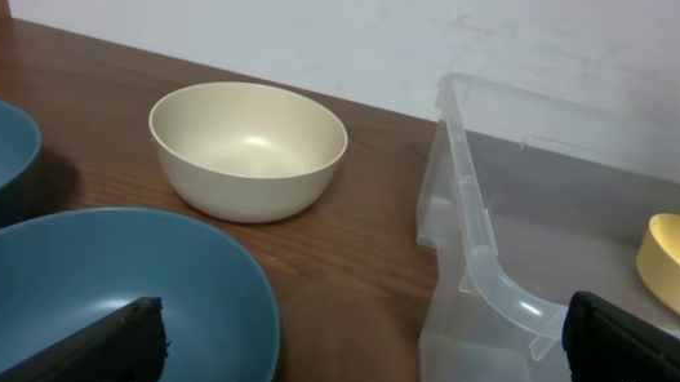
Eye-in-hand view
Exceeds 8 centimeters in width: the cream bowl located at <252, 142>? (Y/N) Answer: Y
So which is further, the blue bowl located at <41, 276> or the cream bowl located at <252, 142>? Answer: I think the cream bowl.
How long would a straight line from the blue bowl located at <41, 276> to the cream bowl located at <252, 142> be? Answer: Roughly 230 millimeters in a straight line.
